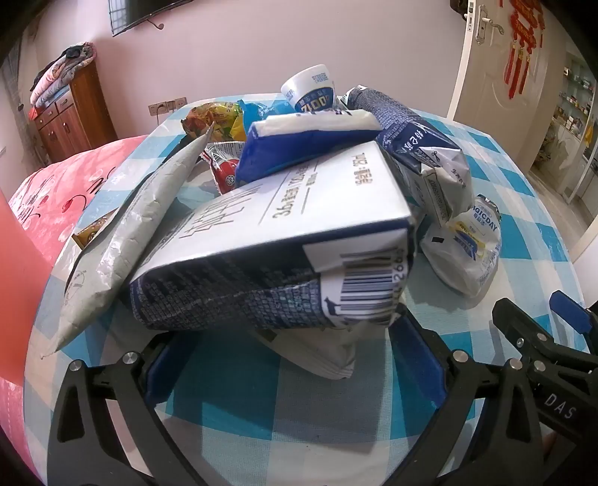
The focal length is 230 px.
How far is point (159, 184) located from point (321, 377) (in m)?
0.120

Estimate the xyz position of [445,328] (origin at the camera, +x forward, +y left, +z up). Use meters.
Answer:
(0.107, -0.088, -0.049)

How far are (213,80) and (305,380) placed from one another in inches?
61.25

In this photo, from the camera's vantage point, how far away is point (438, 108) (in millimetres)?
1020

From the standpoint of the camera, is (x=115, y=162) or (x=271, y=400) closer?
(x=271, y=400)

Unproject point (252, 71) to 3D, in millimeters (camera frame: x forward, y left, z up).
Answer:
(1043, 250, 1008)

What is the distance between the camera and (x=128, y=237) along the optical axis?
3.07 inches

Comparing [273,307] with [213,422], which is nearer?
[273,307]

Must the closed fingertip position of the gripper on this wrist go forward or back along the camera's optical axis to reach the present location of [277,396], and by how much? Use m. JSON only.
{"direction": "back", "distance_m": 0.039}

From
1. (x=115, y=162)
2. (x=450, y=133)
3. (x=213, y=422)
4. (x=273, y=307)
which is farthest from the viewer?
(x=115, y=162)

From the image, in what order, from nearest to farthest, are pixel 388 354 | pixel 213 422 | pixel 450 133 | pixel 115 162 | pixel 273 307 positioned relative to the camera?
pixel 273 307, pixel 213 422, pixel 388 354, pixel 450 133, pixel 115 162

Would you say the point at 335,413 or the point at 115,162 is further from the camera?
the point at 115,162

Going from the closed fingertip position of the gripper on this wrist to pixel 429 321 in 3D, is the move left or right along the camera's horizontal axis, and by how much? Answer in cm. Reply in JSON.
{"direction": "right", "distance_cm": 7.8}

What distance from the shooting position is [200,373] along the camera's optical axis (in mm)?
96

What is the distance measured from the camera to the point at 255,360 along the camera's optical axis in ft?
0.334

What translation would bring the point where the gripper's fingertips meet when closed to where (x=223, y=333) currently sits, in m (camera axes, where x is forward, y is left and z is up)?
(-0.021, 0.038, -0.012)

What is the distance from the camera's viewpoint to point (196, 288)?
0.062 m

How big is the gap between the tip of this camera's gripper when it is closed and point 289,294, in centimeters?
7.8

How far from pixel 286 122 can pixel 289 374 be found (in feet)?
0.369

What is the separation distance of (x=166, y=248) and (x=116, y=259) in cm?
2.6

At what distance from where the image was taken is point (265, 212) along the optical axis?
65 mm

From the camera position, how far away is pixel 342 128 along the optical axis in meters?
0.087

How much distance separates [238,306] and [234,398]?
0.211ft

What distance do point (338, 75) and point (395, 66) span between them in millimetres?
337

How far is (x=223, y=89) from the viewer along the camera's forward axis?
113.8 centimetres

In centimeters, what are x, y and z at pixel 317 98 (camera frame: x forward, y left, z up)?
(13.4, -1.5, 10.0)

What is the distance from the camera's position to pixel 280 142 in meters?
0.086
